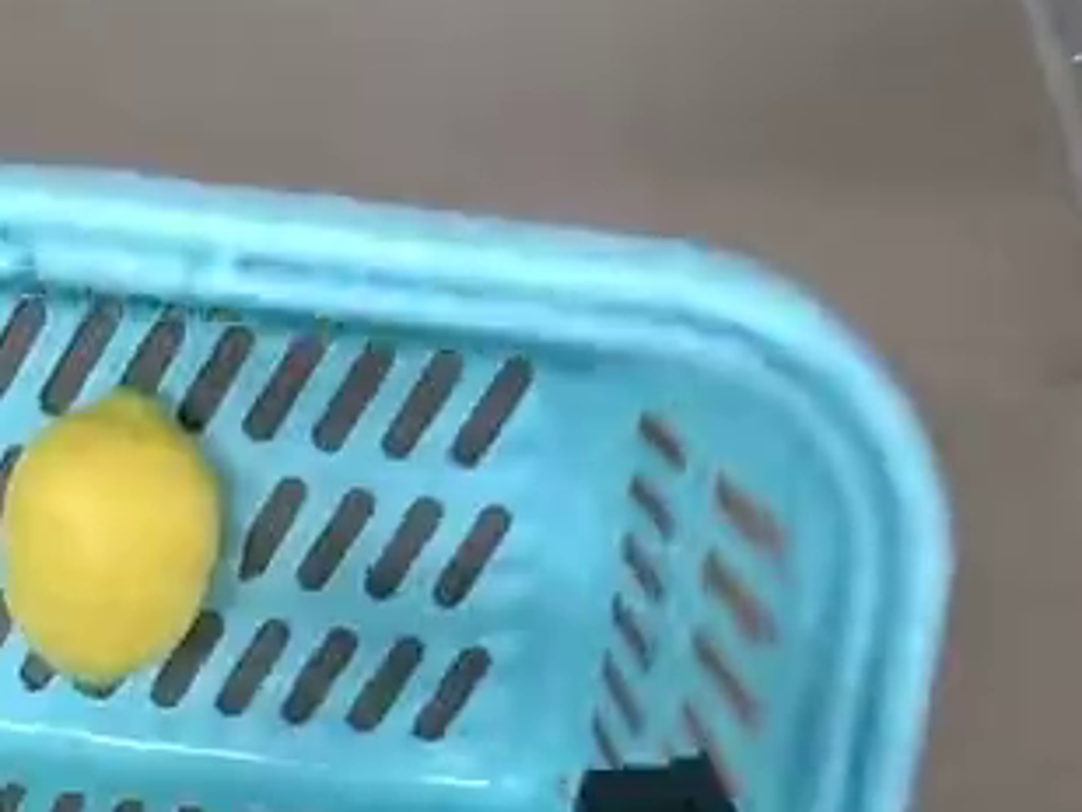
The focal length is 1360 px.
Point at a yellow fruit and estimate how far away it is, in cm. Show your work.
Pixel: (113, 540)
Endpoints: (50, 420), (169, 657)
Apparent size = √((169 − 50)² + (657 − 420)²) = 265 px
Real size ≈ 7.8 cm
Distance from the camera = focal length × real size / apparent size = 1360 × 7.8 / 265 = 40.0 cm
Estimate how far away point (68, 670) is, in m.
0.394
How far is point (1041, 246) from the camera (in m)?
0.412
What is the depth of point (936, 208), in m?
0.411
